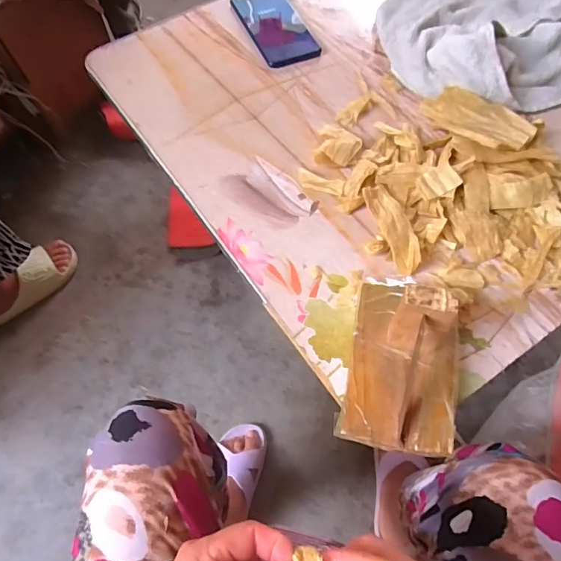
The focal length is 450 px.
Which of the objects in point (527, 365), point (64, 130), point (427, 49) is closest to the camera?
point (427, 49)

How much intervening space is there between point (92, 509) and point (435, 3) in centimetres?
69.0

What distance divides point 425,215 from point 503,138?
0.115m

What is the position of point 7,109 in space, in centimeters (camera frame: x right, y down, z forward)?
(-60.0, -37.6, 99.4)

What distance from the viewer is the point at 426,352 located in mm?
381

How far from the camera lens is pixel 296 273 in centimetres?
44.2

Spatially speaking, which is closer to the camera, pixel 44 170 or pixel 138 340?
pixel 138 340

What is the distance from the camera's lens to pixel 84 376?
0.888m

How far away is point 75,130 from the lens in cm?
115.9

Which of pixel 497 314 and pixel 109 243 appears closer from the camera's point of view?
pixel 497 314

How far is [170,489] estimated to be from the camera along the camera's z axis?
381mm

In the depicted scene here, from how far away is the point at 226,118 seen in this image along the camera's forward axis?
1.751 ft

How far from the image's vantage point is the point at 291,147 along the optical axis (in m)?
0.516

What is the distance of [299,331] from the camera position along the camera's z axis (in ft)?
1.354

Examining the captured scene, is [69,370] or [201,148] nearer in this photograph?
[201,148]

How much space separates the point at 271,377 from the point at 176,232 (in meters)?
0.398

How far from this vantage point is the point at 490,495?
14.86 inches

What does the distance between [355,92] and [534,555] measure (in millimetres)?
493

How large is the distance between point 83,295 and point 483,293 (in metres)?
0.793

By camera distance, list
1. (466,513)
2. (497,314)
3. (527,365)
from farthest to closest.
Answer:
(527,365) → (497,314) → (466,513)

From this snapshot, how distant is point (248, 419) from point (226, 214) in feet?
1.584

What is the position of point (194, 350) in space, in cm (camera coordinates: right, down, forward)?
(-17.1, 14.0, 89.2)

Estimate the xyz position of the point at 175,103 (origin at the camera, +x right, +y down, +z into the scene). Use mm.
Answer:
(-125, -208, 542)
